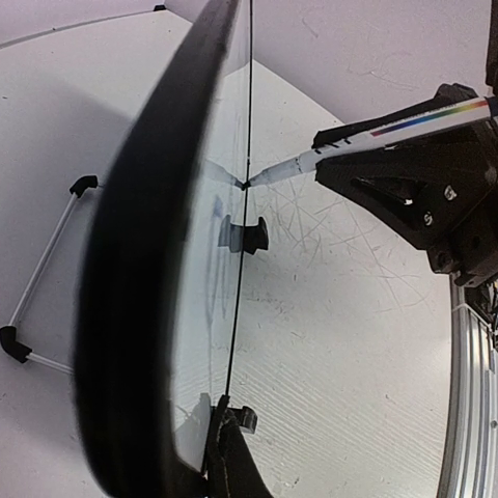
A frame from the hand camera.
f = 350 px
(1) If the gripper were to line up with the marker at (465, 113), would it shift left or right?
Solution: right
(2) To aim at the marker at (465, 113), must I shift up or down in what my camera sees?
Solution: up
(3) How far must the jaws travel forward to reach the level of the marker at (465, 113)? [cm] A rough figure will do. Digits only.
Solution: 7
